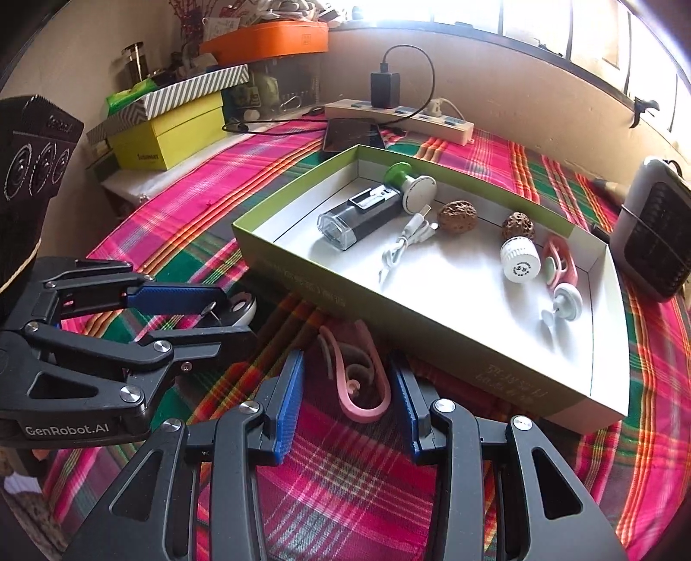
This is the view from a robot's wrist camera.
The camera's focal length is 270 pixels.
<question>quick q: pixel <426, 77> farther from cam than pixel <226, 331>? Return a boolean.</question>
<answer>True</answer>
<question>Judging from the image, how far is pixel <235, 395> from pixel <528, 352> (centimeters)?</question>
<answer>Straight-line distance, pixel <235, 395> to pixel <528, 352>: 16.2 centimeters.</answer>
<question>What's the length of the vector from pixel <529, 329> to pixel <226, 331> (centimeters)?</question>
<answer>The segment joining pixel <529, 329> and pixel <226, 331> has a length of 16.7 centimeters.</answer>
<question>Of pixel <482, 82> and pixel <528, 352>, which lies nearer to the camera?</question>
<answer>Comparing pixel <482, 82> and pixel <528, 352>, the smaller distance from the camera belongs to pixel <528, 352>.</answer>
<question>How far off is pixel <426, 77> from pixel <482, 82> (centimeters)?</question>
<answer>Going straight from pixel <482, 82> to pixel <426, 77> covers 11.7 centimeters.</answer>
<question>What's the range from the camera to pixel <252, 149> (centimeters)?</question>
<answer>Seen from the camera, pixel <252, 149> lies at a depth of 31.9 centimeters.</answer>
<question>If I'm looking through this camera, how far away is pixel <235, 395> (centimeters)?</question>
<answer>Along the camera's viewing axis, pixel <235, 395> is 11.8 centimeters out.</answer>
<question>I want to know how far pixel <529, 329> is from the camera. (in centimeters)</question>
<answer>Pixel <529, 329> has a depth from the camera of 13.2 centimeters.</answer>
